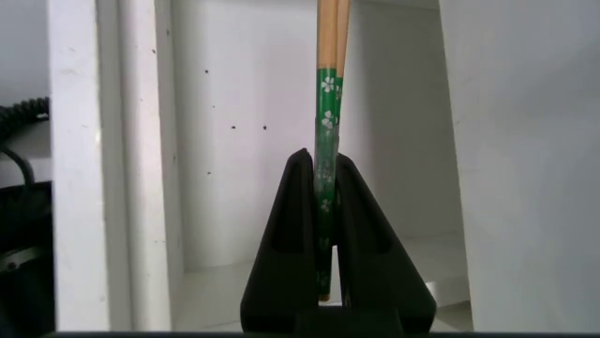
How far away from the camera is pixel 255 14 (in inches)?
12.57

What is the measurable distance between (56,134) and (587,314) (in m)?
0.222

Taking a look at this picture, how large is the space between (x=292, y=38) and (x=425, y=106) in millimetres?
175

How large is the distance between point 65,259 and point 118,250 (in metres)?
0.021

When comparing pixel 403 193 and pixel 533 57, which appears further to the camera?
pixel 403 193

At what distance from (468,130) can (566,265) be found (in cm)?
7.4

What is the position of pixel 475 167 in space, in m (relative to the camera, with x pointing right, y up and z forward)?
(0.093, 0.001, 0.159)

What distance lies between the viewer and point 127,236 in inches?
5.91

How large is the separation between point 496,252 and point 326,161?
113 mm

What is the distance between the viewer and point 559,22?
121 mm

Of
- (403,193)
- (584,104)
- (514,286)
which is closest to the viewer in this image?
(584,104)

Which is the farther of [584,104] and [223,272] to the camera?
[223,272]

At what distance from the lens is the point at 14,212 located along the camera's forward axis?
1.222ft

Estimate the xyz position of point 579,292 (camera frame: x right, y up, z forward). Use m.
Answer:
(0.110, -0.048, 0.118)

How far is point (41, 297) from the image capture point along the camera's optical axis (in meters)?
0.386

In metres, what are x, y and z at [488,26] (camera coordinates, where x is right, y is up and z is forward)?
(0.094, 0.071, 0.149)

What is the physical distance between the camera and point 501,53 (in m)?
0.144

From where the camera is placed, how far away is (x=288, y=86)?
32.3 centimetres

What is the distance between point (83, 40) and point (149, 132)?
48 millimetres

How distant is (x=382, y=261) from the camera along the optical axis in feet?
0.251

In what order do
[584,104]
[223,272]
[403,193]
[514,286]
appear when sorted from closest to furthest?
[584,104]
[514,286]
[223,272]
[403,193]

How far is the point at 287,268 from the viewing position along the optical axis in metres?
0.074

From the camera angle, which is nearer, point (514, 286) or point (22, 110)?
point (514, 286)
